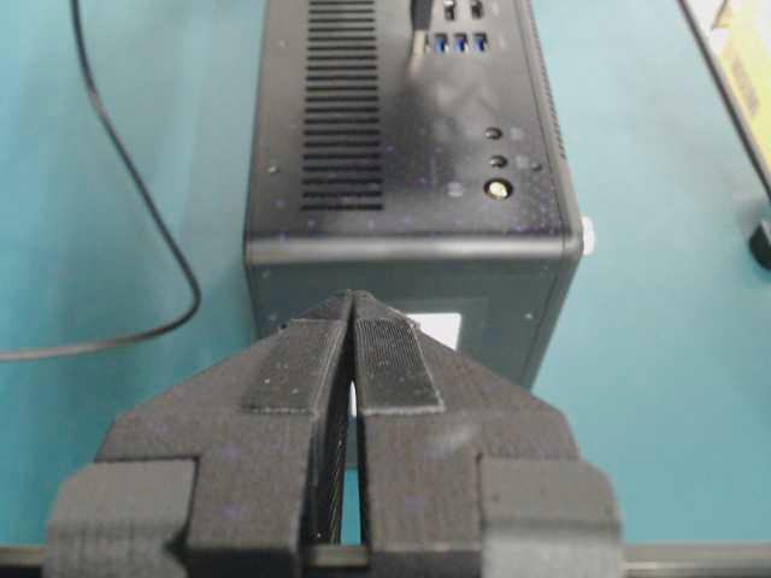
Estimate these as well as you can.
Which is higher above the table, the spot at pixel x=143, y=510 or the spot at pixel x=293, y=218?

The spot at pixel x=143, y=510.

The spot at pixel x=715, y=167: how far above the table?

0 millimetres.

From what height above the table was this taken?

406 millimetres.

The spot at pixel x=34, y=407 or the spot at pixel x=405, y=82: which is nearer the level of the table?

The spot at pixel x=34, y=407.

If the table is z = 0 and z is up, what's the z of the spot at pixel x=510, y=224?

195 millimetres.

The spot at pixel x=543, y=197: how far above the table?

196 millimetres.

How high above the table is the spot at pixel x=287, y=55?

193 millimetres.

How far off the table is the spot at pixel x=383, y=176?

194 millimetres.

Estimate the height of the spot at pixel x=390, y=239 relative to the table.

192 millimetres.

